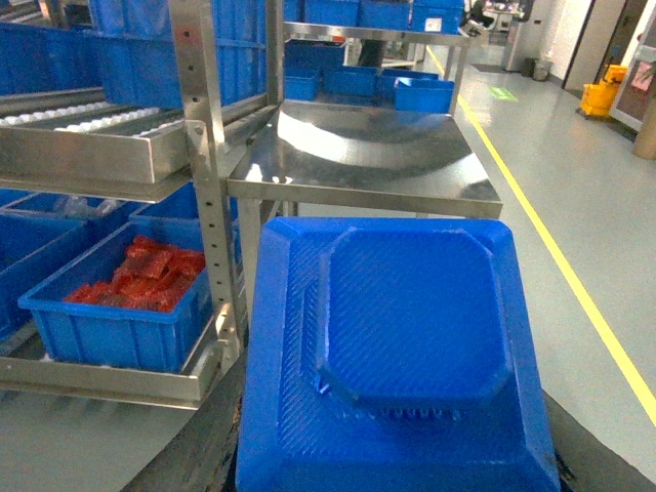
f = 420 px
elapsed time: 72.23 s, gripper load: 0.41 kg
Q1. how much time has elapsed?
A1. 72.23 s

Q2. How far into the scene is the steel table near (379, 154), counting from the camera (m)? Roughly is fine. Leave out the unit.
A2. 0.99

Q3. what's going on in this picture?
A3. it's a view of an industrial or warehouse-like space with a blue object held up close to the camera, a shiny table behind it, metal racks of bins on the left and a yellow line along the floor.

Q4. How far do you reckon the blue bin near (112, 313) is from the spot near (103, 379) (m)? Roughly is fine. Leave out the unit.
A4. 0.19

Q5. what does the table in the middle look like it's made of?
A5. it looks like it's made of shiny metal, probably stainless steel.

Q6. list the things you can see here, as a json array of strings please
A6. ["blue object up close", "shiny metal table", "metal rack", "blue bins", "red items in a bin", "yellow floor line", "yellow object by the wall"]

